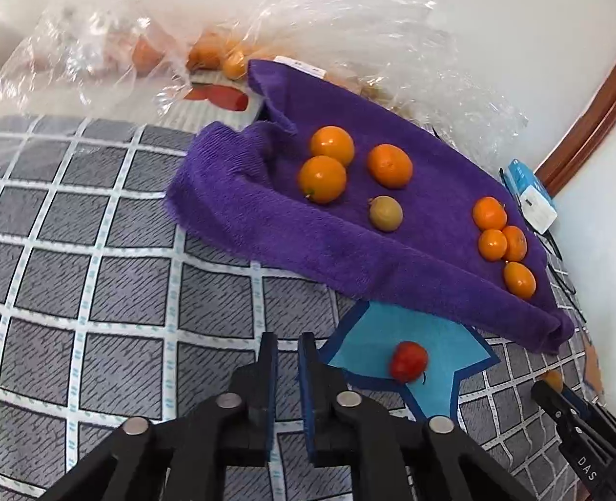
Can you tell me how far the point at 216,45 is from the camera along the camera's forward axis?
26.9 cm

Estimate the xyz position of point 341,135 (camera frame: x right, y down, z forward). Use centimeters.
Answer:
(2.6, -8.4, 21.0)

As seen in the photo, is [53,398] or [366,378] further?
[366,378]

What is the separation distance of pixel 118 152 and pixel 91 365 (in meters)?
0.130

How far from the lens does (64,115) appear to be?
14.4 centimetres

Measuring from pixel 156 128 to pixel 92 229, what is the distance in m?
0.091

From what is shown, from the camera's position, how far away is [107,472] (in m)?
0.043

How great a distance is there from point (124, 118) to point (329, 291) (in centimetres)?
18.1

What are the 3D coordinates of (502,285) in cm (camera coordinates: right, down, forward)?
(19.3, 3.2, 25.2)

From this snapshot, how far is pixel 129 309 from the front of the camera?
11.2cm

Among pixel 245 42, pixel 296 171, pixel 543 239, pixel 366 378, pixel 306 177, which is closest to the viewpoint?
pixel 366 378

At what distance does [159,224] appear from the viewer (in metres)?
0.139

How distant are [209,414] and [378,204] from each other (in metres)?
0.170

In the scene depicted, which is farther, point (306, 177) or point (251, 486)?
point (306, 177)

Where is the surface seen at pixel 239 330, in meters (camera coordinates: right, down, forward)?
(-0.031, 0.037, 0.132)

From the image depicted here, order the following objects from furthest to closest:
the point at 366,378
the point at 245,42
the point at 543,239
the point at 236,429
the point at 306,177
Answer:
1. the point at 543,239
2. the point at 245,42
3. the point at 306,177
4. the point at 366,378
5. the point at 236,429

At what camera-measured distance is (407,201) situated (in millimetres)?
252

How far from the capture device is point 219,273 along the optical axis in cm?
14.6

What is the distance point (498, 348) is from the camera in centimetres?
20.5

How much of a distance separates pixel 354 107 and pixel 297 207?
19.7cm

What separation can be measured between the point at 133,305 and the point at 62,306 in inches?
1.42

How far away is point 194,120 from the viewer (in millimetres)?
215

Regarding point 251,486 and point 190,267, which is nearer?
point 251,486
